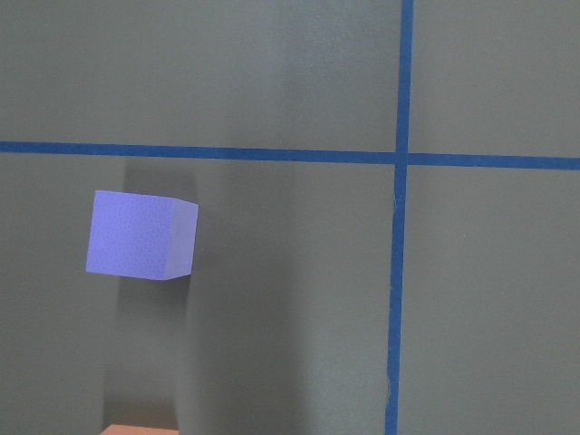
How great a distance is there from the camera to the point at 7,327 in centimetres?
37.0

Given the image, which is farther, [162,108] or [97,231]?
[162,108]

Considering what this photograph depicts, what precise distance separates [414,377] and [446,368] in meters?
0.027

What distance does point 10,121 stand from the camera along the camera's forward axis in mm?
378

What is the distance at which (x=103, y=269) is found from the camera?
11.96 inches

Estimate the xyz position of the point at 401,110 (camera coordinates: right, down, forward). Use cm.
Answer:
(9.5, -9.0, 35.4)

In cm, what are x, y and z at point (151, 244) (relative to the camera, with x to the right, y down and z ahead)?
(-10.0, 2.0, 30.2)

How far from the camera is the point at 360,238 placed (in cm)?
35.2

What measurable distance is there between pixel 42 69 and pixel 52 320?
0.226m

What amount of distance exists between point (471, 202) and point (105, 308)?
0.326 meters

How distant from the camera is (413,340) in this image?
1.135 ft

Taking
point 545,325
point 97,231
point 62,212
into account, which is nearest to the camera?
point 97,231

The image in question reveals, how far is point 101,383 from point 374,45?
376mm

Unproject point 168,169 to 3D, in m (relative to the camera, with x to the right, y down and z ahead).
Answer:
(-0.107, -0.040, 0.366)

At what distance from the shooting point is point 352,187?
0.354 meters

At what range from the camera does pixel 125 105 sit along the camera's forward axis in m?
0.371

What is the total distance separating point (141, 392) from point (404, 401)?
223 millimetres

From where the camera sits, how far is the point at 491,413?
0.339 m

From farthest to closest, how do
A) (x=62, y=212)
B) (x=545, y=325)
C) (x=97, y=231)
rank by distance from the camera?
(x=62, y=212) → (x=545, y=325) → (x=97, y=231)

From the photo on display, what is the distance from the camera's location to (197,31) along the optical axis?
14.52 inches

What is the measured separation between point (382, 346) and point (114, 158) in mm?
283

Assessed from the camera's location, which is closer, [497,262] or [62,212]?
[497,262]
